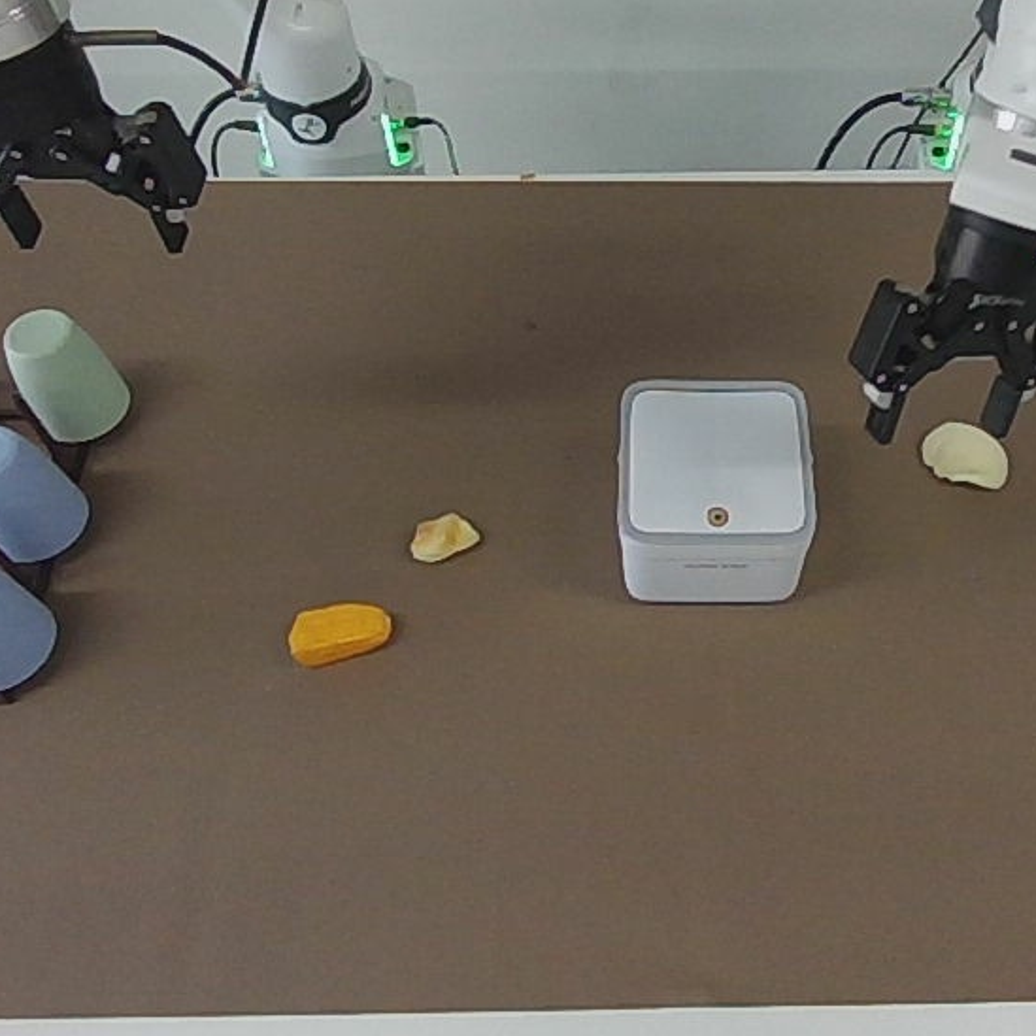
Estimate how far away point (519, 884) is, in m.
0.823
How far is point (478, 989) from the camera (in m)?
0.785
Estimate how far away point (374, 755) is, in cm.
87.6
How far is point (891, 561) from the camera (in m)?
0.986
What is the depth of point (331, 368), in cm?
109.0
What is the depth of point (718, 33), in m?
1.853
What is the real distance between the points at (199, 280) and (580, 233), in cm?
38.1
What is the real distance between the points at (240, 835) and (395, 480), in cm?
31.1
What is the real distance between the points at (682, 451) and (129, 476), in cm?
49.9
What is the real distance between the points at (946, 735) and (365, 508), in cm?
51.7
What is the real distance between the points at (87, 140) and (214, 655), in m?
0.445
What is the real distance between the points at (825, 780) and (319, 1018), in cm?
38.5
